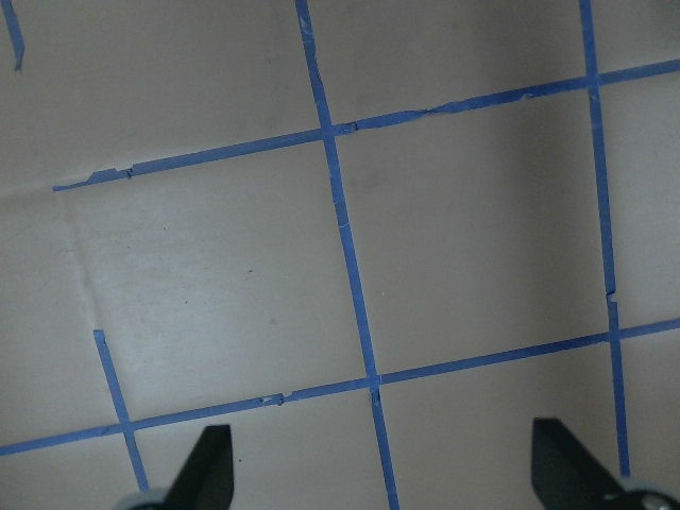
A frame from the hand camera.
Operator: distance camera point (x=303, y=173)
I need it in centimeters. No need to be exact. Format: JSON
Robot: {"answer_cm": 44}
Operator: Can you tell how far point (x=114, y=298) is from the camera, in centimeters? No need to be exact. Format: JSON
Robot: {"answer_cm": 46}
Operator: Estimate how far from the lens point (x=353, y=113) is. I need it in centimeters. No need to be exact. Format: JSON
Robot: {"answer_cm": 43}
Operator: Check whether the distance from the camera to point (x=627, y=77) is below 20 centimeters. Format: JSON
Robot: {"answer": false}
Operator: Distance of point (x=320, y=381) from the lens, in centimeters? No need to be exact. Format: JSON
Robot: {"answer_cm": 48}
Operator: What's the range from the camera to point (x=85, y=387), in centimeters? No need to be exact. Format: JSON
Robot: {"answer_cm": 48}
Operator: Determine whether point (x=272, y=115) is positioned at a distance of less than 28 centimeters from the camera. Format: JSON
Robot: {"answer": false}
